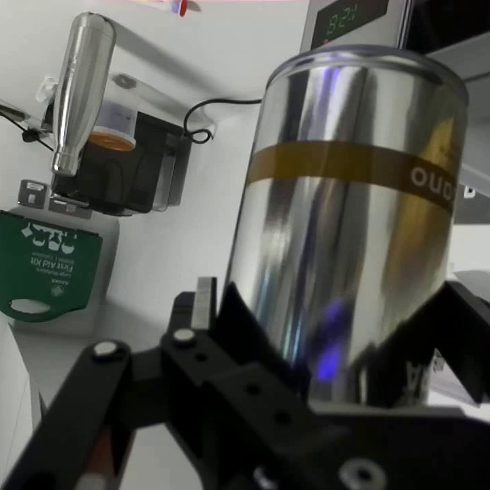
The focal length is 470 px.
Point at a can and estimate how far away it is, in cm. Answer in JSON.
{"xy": [346, 225], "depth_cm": 13.1}
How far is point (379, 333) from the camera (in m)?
0.130
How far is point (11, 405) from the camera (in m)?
1.162
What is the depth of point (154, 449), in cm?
79.1
